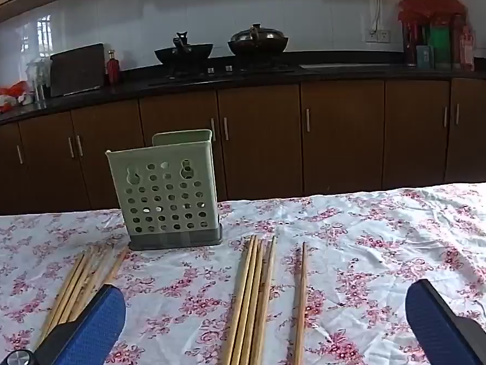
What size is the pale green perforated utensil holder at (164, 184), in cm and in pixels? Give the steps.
Physical span ≈ 15.4 cm
Edge pixels: (158, 134), (169, 248)
Span in the image = √((169 - 158)² + (248 - 134)²) = 115 px
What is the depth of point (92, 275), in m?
0.378
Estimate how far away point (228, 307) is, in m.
0.328
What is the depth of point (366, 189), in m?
1.689
